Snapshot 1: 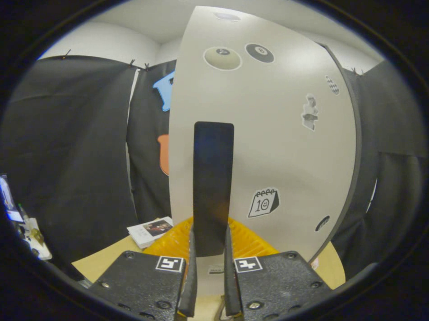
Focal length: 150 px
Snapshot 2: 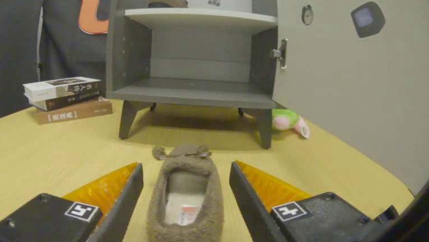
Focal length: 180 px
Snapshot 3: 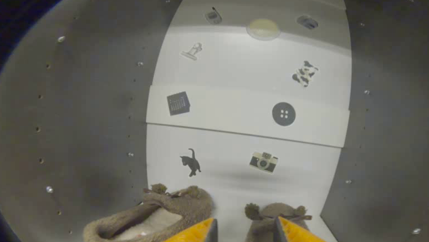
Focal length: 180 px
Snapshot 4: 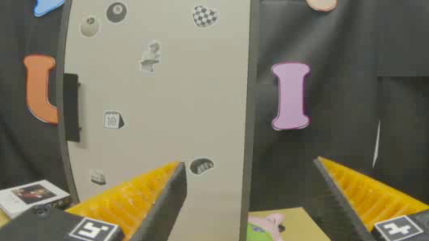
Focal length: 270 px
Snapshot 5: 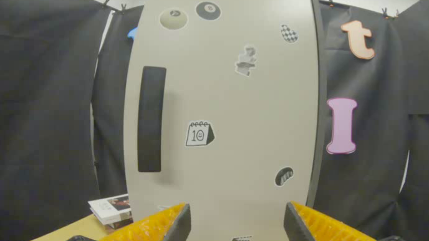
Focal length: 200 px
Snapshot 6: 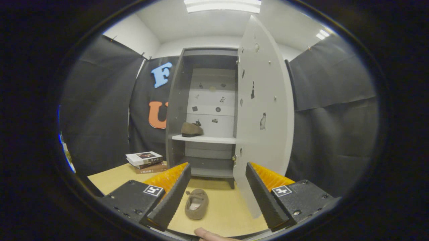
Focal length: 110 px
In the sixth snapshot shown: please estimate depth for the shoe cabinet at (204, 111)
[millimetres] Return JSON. {"estimate_mm": 776}
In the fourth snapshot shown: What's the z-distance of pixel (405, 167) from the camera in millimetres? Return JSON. {"estimate_mm": 806}
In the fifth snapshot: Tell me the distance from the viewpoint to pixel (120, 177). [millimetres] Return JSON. {"estimate_mm": 1025}
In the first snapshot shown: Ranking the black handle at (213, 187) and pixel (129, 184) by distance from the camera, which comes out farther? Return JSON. {"estimate": "pixel (129, 184)"}
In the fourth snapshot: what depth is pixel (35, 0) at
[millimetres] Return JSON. {"estimate_mm": 910}
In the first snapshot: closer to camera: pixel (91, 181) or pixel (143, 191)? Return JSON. {"estimate": "pixel (91, 181)"}
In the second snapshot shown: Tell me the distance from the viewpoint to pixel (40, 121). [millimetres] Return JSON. {"estimate_mm": 383}
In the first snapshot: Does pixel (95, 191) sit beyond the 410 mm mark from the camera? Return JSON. {"estimate": true}
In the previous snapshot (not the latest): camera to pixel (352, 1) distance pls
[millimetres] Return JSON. {"estimate_mm": 825}
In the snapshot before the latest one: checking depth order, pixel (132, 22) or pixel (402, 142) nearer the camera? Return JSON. {"estimate": "pixel (402, 142)"}
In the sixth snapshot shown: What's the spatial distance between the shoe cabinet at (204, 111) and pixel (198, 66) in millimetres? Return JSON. {"estimate_mm": 420}
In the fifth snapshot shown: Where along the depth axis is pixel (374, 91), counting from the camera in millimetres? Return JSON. {"estimate_mm": 805}
